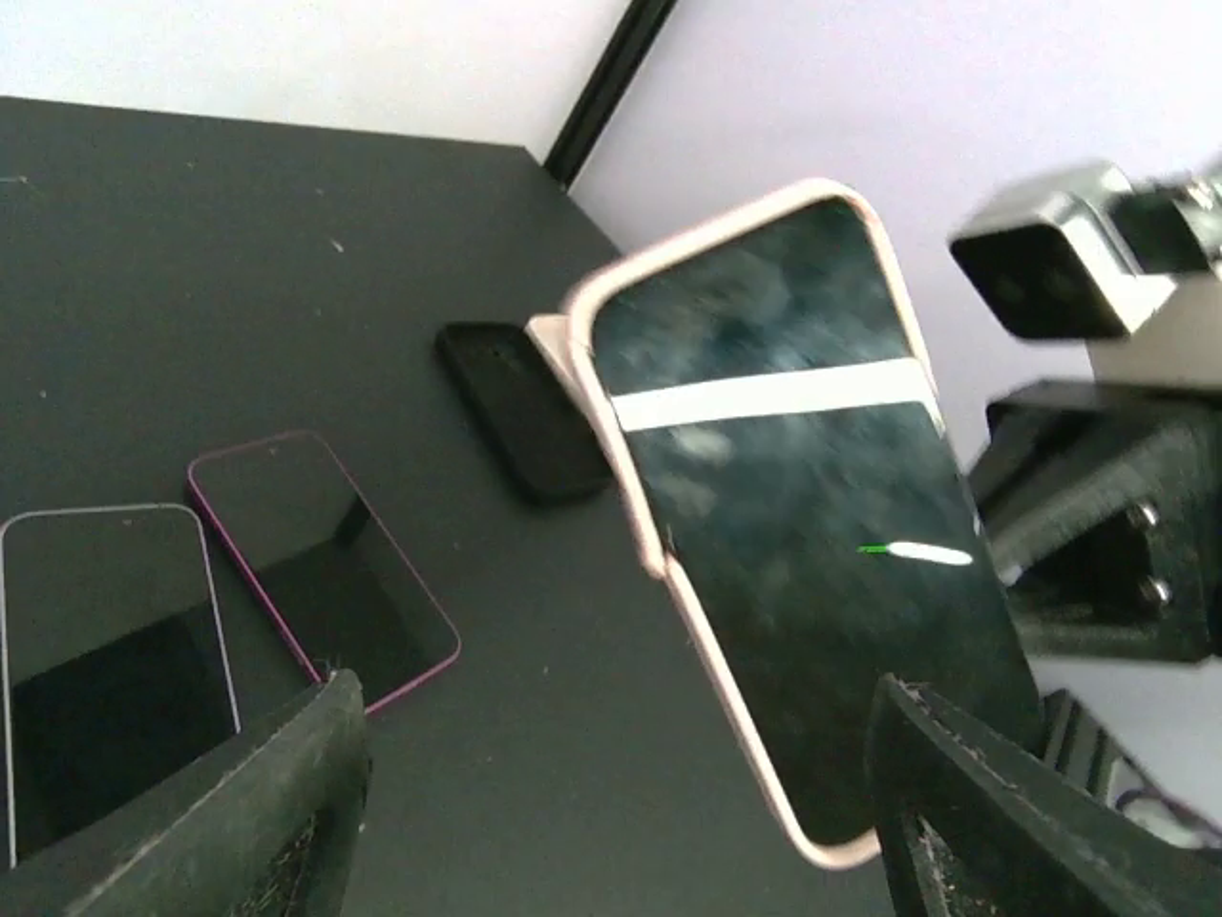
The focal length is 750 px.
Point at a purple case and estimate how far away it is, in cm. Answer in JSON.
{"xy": [325, 574], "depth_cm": 35.6}
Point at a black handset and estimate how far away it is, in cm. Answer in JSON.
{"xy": [520, 407], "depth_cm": 51.5}
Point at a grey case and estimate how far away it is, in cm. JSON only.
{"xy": [115, 650], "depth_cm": 28.8}
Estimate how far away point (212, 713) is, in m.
0.293
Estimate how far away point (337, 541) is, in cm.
37.0
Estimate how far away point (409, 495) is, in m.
0.421
